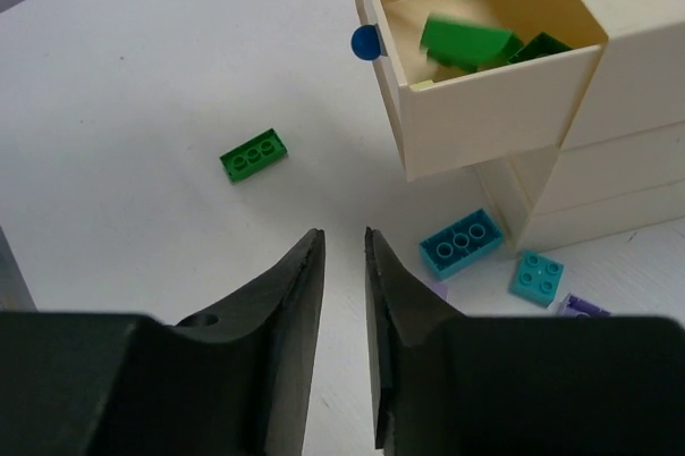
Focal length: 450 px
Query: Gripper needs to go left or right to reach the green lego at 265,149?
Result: left
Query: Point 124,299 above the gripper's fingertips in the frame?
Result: no
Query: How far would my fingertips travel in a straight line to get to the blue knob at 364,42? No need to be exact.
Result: approx. 133 millimeters
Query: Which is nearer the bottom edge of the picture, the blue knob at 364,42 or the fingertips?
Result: the fingertips
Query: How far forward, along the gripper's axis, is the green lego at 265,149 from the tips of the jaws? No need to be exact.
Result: approx. 243 millimeters
